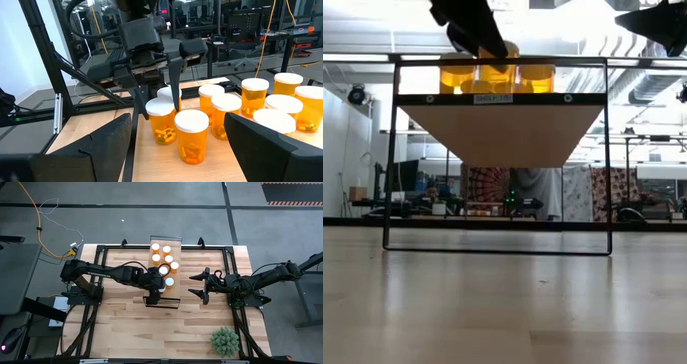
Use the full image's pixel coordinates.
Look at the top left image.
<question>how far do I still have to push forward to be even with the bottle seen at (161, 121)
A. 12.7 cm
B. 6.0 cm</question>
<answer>A</answer>
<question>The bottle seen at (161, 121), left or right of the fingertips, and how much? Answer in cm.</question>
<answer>left: 1.6 cm</answer>
